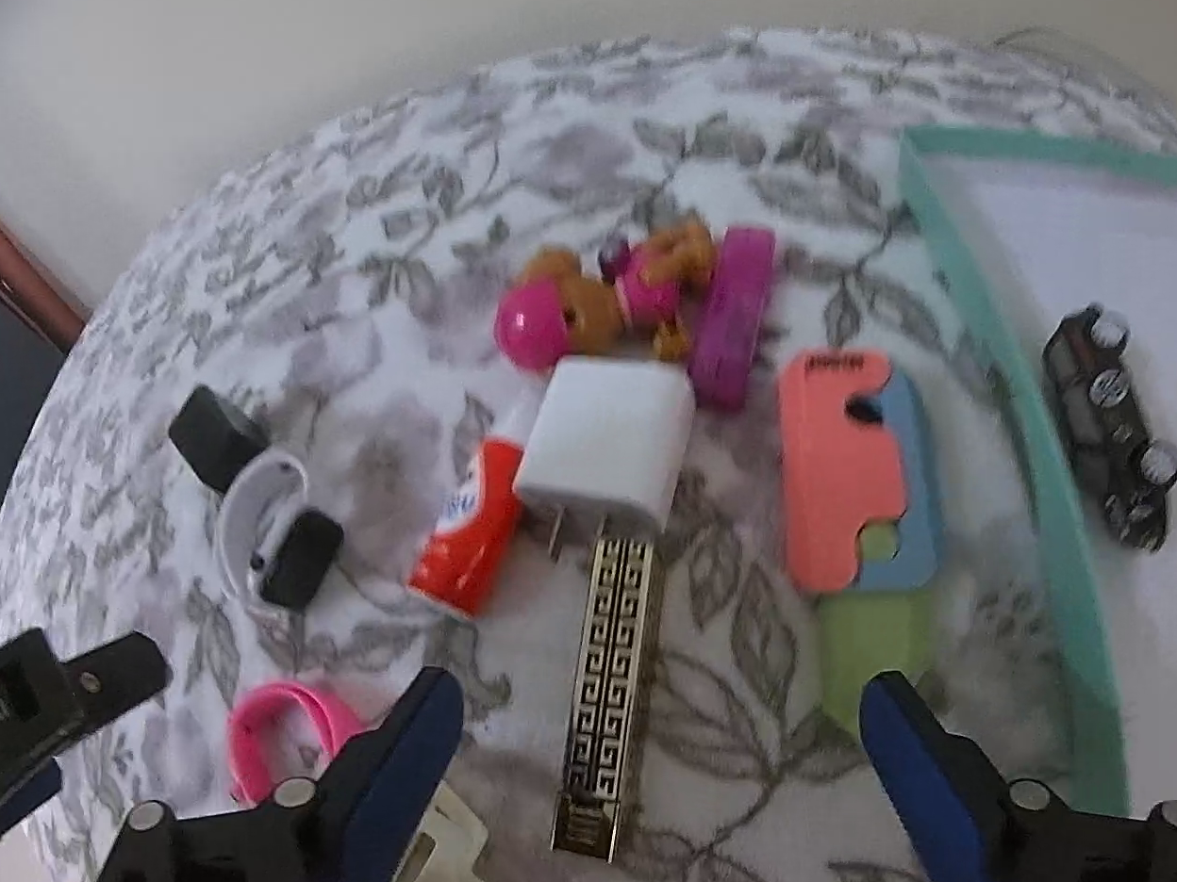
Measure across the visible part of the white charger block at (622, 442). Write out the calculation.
Real size ≈ 4.3 cm
Edge pixels: (534, 419), (684, 458)
Apparent size = √((684 − 534)² + (458 − 419)²) = 155 px
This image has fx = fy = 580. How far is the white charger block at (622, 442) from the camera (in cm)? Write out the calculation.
Distance from the camera = focal length × real size / apparent size = 580 × 4.3 / 155 = 16.1 cm
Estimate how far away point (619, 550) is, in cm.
14.5
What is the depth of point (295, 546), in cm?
16.5
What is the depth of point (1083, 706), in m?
0.109
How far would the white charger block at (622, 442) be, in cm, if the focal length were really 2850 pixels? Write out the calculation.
Distance from the camera = focal length × real size / apparent size = 2850 × 4.3 / 155 = 79.1 cm
